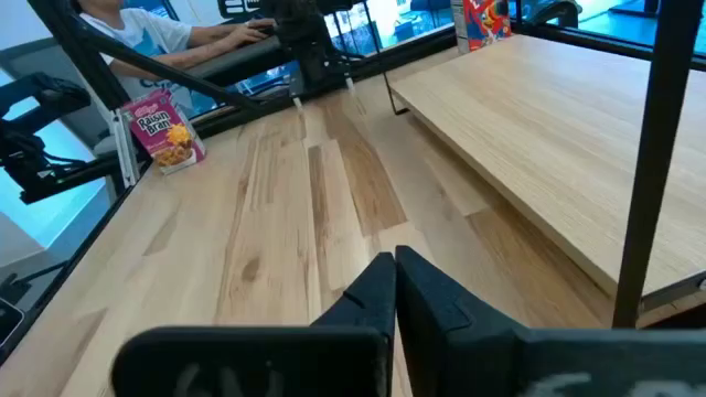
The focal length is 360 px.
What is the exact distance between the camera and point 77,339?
33.2 centimetres

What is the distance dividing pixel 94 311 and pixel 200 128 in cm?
44.2

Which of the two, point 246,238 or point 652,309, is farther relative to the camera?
point 246,238

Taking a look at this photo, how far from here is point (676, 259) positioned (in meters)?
0.168

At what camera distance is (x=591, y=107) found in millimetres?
295

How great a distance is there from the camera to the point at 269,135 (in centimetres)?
61.2

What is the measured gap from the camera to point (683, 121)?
246 millimetres

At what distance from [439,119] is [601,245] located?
210 millimetres

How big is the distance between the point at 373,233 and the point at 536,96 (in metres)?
0.202

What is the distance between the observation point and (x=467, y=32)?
0.562m

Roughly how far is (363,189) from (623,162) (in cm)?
23.0

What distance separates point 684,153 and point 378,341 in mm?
275

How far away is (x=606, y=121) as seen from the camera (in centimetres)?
27.2

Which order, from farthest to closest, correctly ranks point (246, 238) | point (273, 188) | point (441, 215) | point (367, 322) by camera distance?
point (273, 188) → point (246, 238) → point (441, 215) → point (367, 322)

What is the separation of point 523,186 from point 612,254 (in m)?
0.075

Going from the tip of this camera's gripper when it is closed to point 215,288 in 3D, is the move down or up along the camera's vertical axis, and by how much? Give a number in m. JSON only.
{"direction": "down", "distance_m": 0.063}

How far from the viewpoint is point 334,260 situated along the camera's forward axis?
0.311 metres

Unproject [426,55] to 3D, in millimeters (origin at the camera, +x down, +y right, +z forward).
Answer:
(-285, 130, 707)

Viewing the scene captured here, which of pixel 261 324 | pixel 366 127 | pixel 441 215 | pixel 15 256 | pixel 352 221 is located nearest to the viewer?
pixel 261 324

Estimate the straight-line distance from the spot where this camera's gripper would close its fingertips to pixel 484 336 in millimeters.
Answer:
53

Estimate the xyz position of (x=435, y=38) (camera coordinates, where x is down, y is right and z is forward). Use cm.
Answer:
(-32.7, 15.1, 72.2)

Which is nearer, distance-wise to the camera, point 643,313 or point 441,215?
point 643,313

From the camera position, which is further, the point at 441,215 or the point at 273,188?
the point at 273,188

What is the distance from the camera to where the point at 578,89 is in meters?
0.323

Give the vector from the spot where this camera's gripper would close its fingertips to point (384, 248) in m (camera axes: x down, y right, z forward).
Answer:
(0.023, 0.010, 0.196)

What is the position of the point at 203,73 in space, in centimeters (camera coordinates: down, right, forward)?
(-35.8, -44.3, 100.9)

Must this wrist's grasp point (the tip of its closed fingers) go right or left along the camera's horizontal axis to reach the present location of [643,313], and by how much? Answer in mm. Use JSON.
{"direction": "right", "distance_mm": 128}
